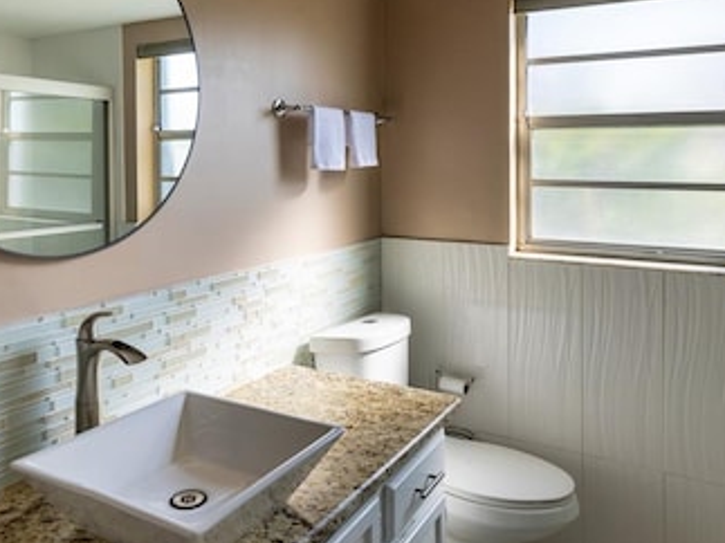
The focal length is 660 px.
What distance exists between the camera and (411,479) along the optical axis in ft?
5.35

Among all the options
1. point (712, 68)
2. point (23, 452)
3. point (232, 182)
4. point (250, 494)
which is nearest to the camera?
point (250, 494)

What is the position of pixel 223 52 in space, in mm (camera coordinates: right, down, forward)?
(-399, -626, 1853)

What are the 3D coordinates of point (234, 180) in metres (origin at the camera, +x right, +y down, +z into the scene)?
(-0.38, -0.27, 1.94)

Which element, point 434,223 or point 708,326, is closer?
point 708,326

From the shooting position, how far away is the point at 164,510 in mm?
1312

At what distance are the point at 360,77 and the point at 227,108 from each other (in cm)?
82

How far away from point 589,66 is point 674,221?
2.08ft

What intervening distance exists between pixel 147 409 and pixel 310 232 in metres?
0.99

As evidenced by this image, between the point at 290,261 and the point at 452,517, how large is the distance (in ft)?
3.13

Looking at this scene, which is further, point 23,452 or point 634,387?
point 634,387

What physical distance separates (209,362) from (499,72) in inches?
60.3

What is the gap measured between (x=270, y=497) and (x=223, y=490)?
11.6 inches

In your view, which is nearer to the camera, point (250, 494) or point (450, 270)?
point (250, 494)

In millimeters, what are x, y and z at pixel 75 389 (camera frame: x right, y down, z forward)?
(-644, 262, 1462)

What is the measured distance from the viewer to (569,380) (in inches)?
97.4

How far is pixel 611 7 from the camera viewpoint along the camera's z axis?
7.87 ft

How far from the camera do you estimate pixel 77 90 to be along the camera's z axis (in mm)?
1463

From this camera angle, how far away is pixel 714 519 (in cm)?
229

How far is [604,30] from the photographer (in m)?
2.41

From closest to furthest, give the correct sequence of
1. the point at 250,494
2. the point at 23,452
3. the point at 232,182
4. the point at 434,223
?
the point at 250,494 < the point at 23,452 < the point at 232,182 < the point at 434,223

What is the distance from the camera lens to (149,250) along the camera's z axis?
1.67 m

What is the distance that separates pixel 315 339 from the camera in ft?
7.33
